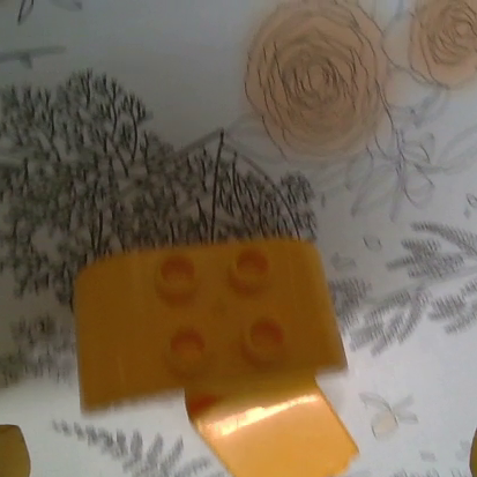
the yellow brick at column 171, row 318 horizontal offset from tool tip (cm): 1.6 to the left
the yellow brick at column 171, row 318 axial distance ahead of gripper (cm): 1.1
